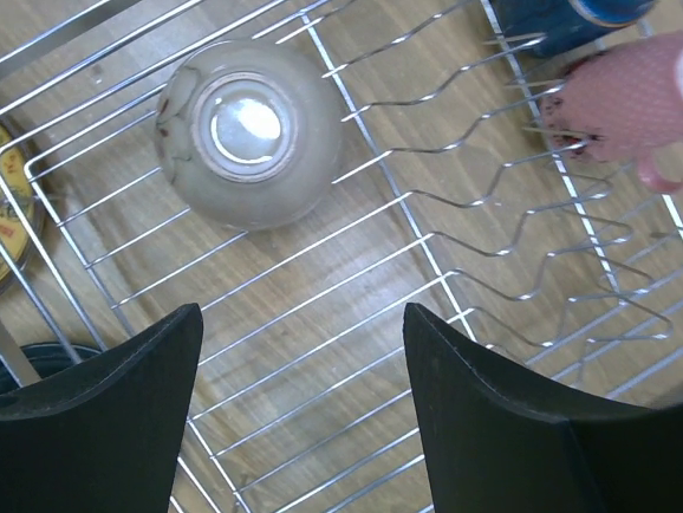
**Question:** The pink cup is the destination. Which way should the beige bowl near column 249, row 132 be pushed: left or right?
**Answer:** right

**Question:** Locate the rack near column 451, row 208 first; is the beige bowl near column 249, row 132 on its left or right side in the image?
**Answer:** left

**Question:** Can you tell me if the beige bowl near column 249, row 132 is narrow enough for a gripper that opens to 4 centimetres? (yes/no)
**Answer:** No

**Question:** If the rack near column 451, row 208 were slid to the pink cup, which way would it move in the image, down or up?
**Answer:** up

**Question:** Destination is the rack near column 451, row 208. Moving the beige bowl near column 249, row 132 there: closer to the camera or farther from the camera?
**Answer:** farther

